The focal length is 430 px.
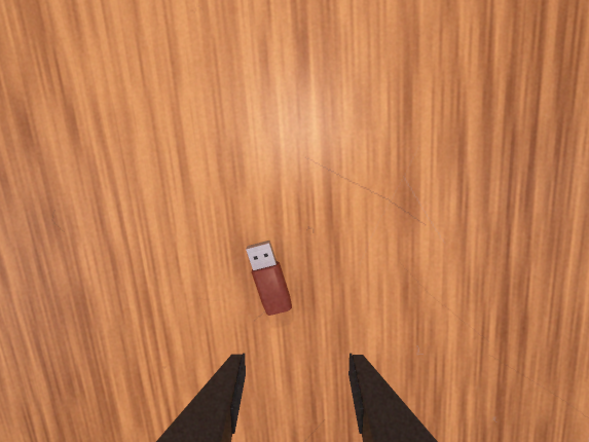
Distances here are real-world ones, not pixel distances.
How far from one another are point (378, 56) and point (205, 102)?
0.08m

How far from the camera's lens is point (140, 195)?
0.21m

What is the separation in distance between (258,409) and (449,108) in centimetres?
18.8

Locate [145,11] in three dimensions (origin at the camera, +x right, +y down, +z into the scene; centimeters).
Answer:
(-6.4, -9.1, 18.4)

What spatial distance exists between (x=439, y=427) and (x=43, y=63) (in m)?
0.27

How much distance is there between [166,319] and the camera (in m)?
0.23

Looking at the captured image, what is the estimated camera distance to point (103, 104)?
19.6 centimetres

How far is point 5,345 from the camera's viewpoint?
0.776 feet

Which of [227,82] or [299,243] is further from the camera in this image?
[299,243]

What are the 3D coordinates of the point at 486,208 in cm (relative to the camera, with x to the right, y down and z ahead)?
(9.2, -0.6, 20.4)

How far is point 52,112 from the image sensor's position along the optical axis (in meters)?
0.20

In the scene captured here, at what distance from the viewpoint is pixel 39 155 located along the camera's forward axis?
0.670 ft

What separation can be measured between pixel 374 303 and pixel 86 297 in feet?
0.49

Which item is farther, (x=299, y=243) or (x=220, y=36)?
(x=299, y=243)

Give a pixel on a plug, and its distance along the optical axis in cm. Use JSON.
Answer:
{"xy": [268, 279], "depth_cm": 21.0}

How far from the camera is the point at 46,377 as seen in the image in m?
0.24

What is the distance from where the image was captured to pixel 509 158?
0.20m
